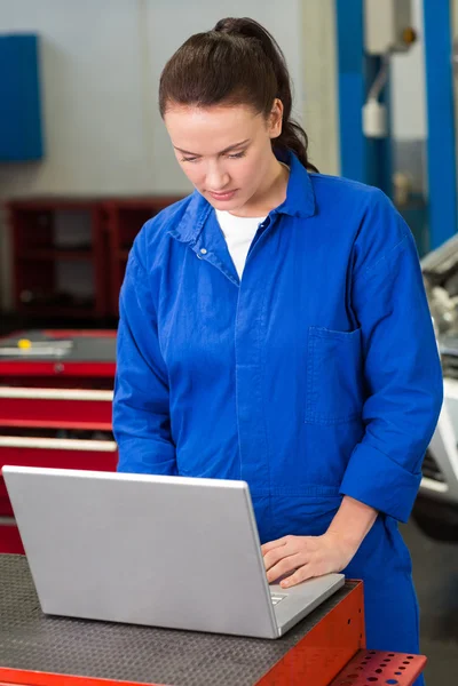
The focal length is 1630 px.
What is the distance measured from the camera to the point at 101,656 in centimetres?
185

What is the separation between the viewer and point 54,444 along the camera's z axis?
173 inches

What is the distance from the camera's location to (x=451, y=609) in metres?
4.81

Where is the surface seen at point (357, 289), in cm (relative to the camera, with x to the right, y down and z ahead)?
(18, -8, 232)

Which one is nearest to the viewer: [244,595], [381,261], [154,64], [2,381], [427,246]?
[244,595]

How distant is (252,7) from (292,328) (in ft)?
33.5

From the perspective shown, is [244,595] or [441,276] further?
[441,276]

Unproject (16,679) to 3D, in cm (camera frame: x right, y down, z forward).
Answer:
(-24, 38, 182)

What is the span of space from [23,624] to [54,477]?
0.90 ft

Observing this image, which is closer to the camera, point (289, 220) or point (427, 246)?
point (289, 220)

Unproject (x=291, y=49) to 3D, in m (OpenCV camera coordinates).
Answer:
(0.46, -2.16, 12.01)

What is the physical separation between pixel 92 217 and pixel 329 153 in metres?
5.64

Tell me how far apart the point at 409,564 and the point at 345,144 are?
512cm

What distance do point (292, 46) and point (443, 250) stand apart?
6.82 m

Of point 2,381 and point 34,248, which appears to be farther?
point 34,248

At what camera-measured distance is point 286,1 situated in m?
12.0

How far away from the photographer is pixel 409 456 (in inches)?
90.3

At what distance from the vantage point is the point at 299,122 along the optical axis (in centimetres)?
271

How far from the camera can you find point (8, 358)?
4524 millimetres

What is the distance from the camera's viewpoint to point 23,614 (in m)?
2.08

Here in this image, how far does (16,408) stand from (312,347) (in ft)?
7.55

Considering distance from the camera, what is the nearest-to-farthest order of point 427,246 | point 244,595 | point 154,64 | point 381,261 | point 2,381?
point 244,595 < point 381,261 < point 2,381 < point 427,246 < point 154,64

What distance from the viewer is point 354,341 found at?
7.63 ft
